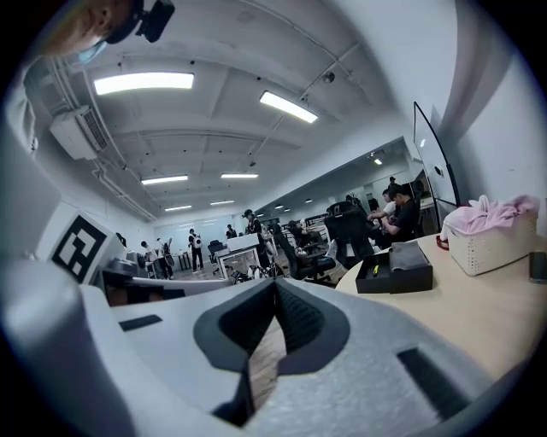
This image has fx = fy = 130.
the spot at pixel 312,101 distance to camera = 2.08 m
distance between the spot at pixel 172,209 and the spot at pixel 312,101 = 6.30 m
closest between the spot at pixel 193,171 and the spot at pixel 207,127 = The spot at pixel 207,127
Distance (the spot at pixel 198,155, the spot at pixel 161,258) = 3.65 m
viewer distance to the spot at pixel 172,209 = 4.80 m
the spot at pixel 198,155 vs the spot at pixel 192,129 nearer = The spot at pixel 192,129
